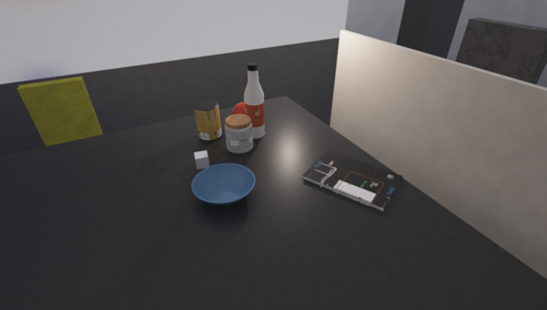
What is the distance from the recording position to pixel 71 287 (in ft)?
1.752

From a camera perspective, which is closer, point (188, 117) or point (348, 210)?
point (348, 210)

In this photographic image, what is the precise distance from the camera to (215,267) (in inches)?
22.31

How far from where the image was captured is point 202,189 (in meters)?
0.734

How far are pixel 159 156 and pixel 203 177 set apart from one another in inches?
8.21

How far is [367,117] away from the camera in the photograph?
1.228 m

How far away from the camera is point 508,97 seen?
29.63 inches

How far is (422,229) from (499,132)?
385 mm

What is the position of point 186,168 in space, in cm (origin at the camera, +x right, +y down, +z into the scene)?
(-24.1, 3.7, 83.2)

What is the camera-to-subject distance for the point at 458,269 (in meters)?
0.560

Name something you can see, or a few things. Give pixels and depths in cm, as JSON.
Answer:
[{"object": "cube", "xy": [201, 159], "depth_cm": 81.5}, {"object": "jar", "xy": [238, 134], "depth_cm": 84.6}, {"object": "bowl", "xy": [223, 183], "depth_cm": 76.8}, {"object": "bottle", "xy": [255, 101], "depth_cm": 89.4}]

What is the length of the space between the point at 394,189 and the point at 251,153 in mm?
404

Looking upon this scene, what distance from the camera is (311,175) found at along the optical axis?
784 millimetres

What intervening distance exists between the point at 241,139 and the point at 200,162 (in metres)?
0.130

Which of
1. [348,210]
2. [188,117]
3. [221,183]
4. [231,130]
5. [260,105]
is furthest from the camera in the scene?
[188,117]

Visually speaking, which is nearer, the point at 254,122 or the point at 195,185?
the point at 195,185

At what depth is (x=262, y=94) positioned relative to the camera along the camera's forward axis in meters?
0.901

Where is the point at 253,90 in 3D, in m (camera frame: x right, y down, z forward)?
(-0.058, -0.191, 0.883)
